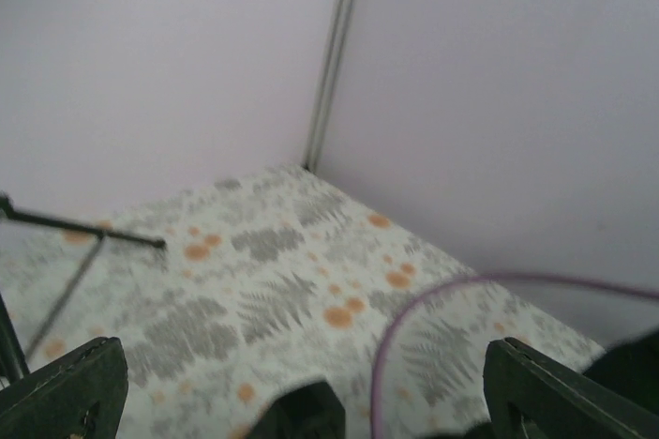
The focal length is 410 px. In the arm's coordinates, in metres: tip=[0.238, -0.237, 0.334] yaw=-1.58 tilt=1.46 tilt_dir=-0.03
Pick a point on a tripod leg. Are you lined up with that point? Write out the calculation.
Tripod leg: at (17, 216)
Where the gripper would land, going straight down: below the image
Offset right in the image ≈ -0.224 m
Offset up in the image ≈ 0.226 m
Image right, in the arm's axes = (cos(yaw), sin(yaw)) = (cos(-1.58), sin(-1.58)) = (-0.009, -1.000)
Image up, in the arm's axes = (-sin(yaw), cos(yaw)) = (1.000, -0.009)
Move = offset right × image right + offset up × image up = -0.224 × (-0.009, -1.000) + 0.226 × (1.000, -0.009) = (0.228, 0.222) m
Goal = tip + move = (0.238, -0.237) + (0.228, 0.222) = (0.466, -0.015) m
Distance to move = √(0.228² + 0.222²) = 0.318 m
Lined up (within 0.02 m)? 0.318 ≥ 0.02, so no
